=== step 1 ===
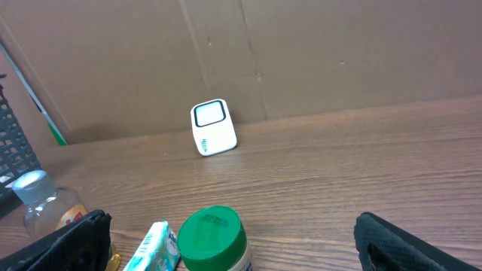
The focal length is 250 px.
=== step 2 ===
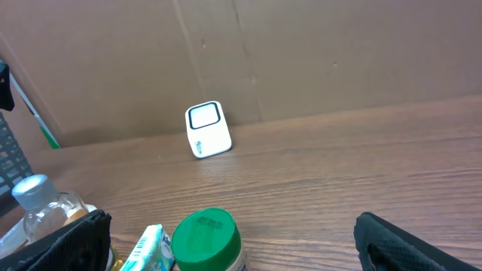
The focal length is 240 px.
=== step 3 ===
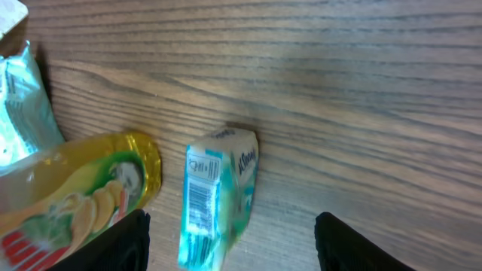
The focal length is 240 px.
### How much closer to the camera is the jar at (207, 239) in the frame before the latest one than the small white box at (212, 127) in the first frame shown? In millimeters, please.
306 mm

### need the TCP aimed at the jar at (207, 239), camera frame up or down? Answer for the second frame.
down

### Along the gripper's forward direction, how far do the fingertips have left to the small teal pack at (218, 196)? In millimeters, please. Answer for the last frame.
22 mm

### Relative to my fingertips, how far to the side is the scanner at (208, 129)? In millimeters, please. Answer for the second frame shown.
left: 70 mm

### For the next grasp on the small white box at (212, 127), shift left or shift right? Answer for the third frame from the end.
left

